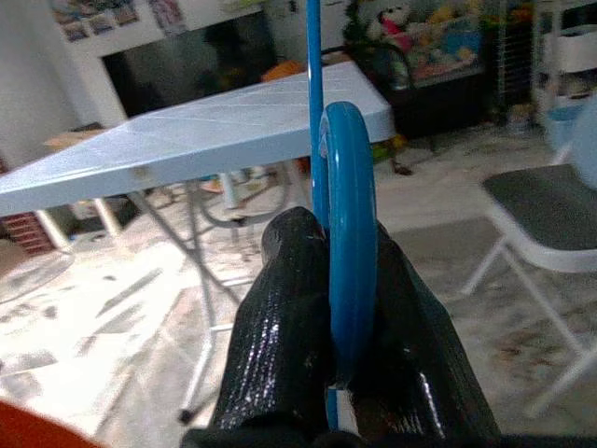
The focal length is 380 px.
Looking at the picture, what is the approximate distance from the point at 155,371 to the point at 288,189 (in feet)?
2.304

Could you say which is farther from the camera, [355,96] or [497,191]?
[497,191]

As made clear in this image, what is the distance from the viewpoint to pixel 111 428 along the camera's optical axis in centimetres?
102.4

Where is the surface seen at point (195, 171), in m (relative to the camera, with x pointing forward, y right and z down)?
(0.612, -0.166, -0.078)

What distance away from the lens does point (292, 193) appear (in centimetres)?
102.5

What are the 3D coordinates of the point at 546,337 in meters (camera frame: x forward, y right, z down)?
(0.945, 0.620, 0.295)

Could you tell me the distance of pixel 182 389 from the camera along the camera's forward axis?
3.547 ft

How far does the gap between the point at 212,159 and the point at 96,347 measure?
3.532 feet

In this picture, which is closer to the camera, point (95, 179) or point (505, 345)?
point (95, 179)

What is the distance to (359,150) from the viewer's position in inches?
2.56

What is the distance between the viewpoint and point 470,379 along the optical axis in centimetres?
5.7

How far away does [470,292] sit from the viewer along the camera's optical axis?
113.7 centimetres

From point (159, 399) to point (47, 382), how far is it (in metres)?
0.462

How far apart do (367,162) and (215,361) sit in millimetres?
1182

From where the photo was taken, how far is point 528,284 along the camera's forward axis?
90.2 centimetres

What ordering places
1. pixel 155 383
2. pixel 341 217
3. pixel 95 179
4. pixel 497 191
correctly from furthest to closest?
pixel 155 383 > pixel 497 191 > pixel 95 179 > pixel 341 217

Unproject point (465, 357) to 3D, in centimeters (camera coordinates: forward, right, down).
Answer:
(6.1, 2.7, 2.2)

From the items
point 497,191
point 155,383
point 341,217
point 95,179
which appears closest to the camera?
point 341,217

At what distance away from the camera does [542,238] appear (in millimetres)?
703

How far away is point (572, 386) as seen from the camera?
83.5 centimetres

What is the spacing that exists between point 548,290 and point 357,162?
124.6 cm

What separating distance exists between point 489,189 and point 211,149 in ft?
2.164

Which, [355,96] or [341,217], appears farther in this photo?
[355,96]
